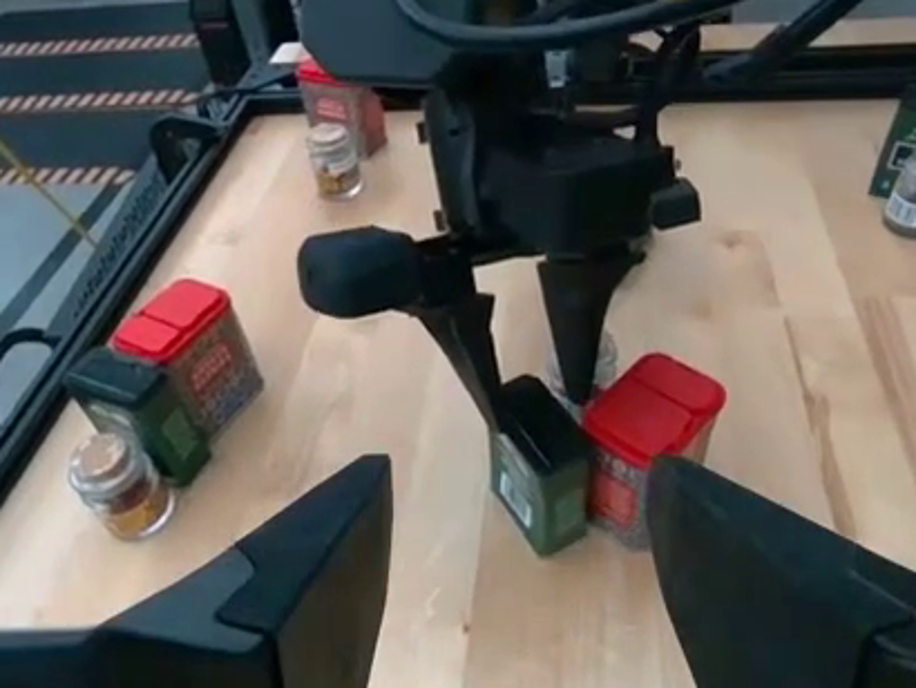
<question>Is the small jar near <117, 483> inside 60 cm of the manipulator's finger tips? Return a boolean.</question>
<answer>true</answer>
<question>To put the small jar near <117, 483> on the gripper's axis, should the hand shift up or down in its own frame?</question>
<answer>down</answer>
